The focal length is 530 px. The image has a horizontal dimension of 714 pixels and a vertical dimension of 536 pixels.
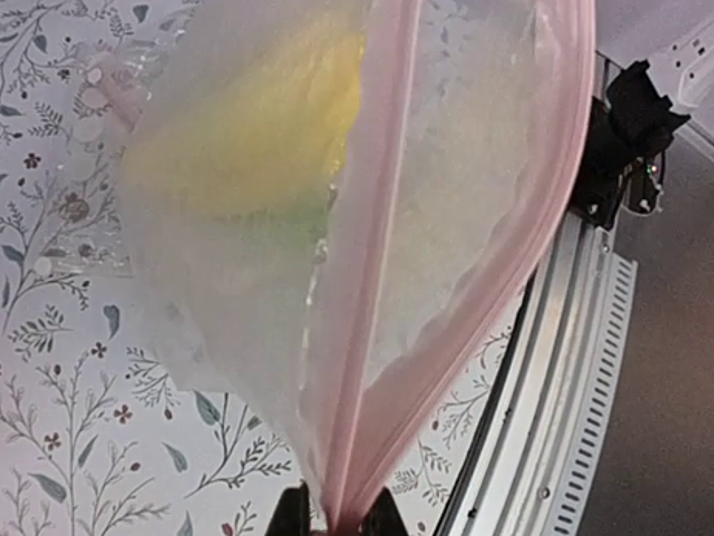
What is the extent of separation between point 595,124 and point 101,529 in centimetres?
65.1

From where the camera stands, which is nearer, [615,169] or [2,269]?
[2,269]

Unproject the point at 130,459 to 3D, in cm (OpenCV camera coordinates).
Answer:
(-17.1, 14.8, 36.0)

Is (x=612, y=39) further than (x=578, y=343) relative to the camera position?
Yes

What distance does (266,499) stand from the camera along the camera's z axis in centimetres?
37.7

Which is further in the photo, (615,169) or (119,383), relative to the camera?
(615,169)

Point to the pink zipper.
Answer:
(385,187)

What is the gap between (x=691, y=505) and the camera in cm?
46.7

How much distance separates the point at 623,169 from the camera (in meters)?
0.57

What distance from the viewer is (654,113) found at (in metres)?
0.46

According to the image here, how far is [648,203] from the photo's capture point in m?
0.60

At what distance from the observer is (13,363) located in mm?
357

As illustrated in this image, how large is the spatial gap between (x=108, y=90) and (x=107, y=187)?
11.1 cm

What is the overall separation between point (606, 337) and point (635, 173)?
0.23 m

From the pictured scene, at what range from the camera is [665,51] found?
17.16 inches

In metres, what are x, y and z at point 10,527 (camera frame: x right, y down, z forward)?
(-0.263, 0.205, 0.311)

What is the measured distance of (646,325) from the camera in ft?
1.74

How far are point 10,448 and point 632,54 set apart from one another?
2.948ft
